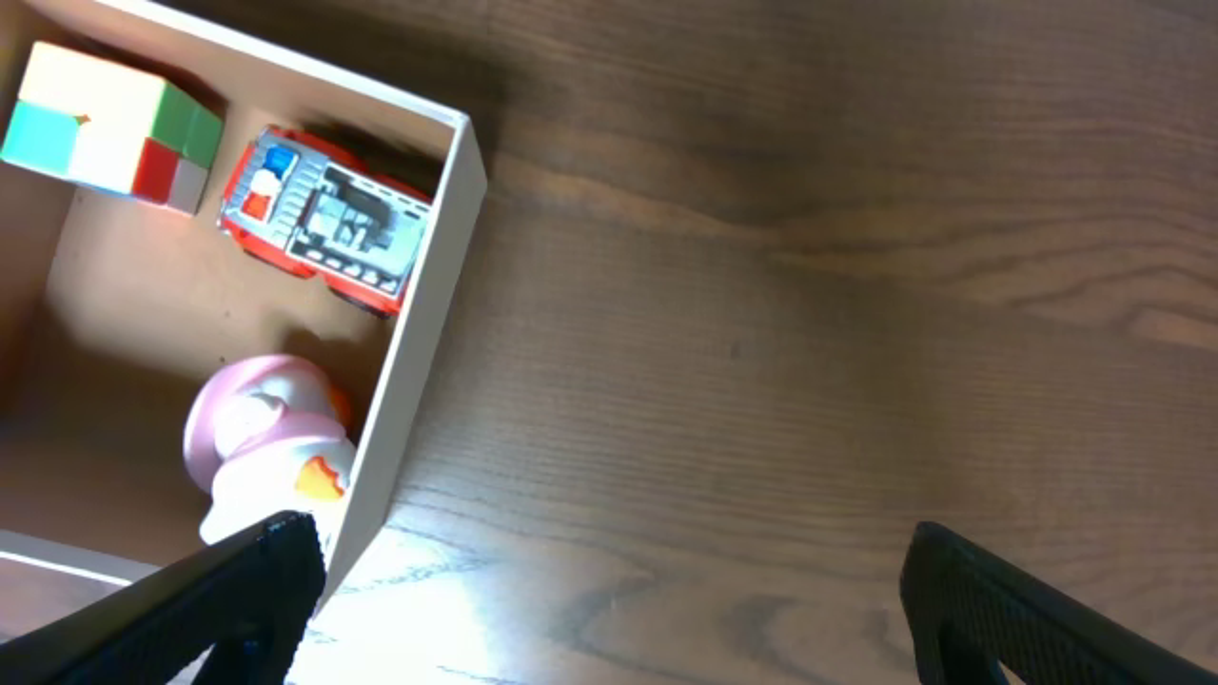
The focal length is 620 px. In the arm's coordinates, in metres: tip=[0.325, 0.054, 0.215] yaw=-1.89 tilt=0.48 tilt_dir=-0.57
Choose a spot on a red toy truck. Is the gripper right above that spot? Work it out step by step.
Red toy truck: pixel (332, 221)
Going straight down, the gripper lands at: (548, 420)
Gap right in the picture ≈ -0.090 m
Gap up in the picture ≈ 0.086 m
Picture right, in the arm's axes = (cos(yaw), sin(yaw)) = (cos(-1.89), sin(-1.89)) = (-0.314, -0.949)
Picture up, in the arm's axes = (-sin(yaw), cos(yaw)) = (0.949, -0.314)
Move = gap right × picture right + gap up × picture up = -0.090 × (-0.314, -0.949) + 0.086 × (0.949, -0.314) = (0.110, 0.058) m
New position = tip + move = (0.325, 0.054) + (0.110, 0.058) = (0.435, 0.112) m
Distance to move = √(0.110² + 0.058²) = 0.124 m
Lined up (within 0.02 m)? 0.124 ≥ 0.02, so no
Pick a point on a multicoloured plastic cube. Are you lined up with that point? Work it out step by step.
Multicoloured plastic cube: pixel (111, 132)
Going straight down, the gripper lands at: (548, 420)
Gap right in the picture ≈ -0.177 m
Gap up in the picture ≈ 0.121 m
Picture right, in the arm's axes = (cos(yaw), sin(yaw)) = (cos(-1.89), sin(-1.89)) = (-0.314, -0.949)
Picture up, in the arm's axes = (-sin(yaw), cos(yaw)) = (0.949, -0.314)
Move = gap right × picture right + gap up × picture up = -0.177 × (-0.314, -0.949) + 0.121 × (0.949, -0.314) = (0.170, 0.130) m
New position = tip + move = (0.325, 0.054) + (0.170, 0.130) = (0.495, 0.184) m
Distance to move = √(0.170² + 0.130²) = 0.214 m
Lined up (within 0.02 m)? 0.214 ≥ 0.02, so no
